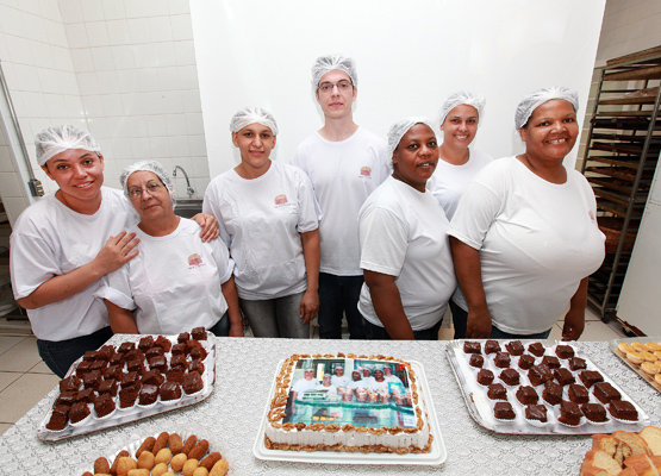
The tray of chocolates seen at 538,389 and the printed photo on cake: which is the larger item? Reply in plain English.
In the comparison of the tray of chocolates seen at 538,389 and the printed photo on cake, the larger is the tray of chocolates.

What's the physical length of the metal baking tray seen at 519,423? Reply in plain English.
In real life, the metal baking tray seen at 519,423 is about 45.7 centimetres long.

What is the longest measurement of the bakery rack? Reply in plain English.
At its longest, the bakery rack measures roughly 164.1 centimetres.

